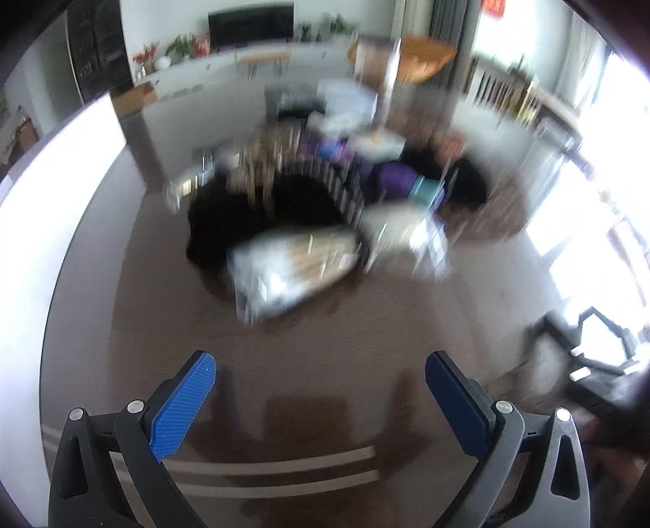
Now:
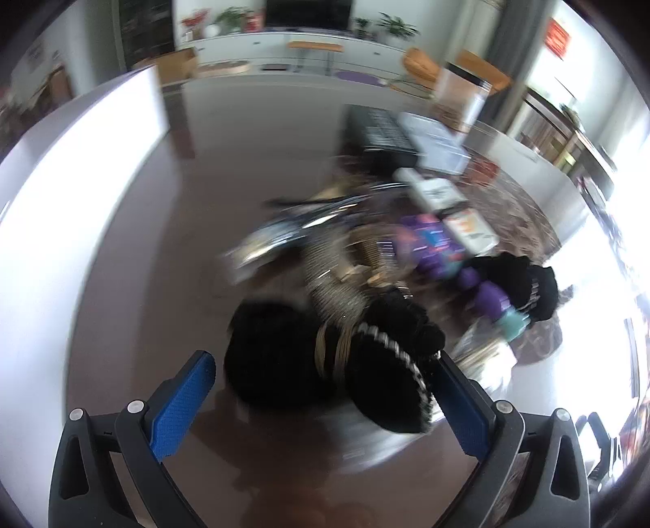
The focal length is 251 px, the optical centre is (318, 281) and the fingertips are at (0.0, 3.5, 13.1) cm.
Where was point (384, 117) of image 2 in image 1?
[297, 87]
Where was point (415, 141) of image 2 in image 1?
[322, 96]
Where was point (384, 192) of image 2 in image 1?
[294, 136]
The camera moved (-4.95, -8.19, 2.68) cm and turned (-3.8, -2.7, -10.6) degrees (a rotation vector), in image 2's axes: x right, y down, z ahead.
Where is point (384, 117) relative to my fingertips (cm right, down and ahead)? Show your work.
Match in image 1: (297, 87)
Lens distortion: too large to triangulate
Depth by eye ≈ 23.1 cm
Right of the camera ≈ 7.4 cm
Down from the camera ≈ -18.5 cm
Offset = (right, down, depth) − fingertips = (7.4, -18.5, 23.1) − (0.0, 3.5, 13.1) = (7.4, -22.0, 10.0) cm
Between the fingers? no
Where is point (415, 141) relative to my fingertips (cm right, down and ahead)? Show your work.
Match in image 1: (322, 96)
Lens distortion: too large to triangulate
Depth by eye ≈ 22.6 cm
Right of the camera ≈ 10.6 cm
Down from the camera ≈ -15.3 cm
Offset = (right, down, depth) − fingertips = (10.6, -15.3, 22.6) − (0.0, 3.5, 13.1) = (10.6, -18.8, 9.5) cm
Between the fingers? no
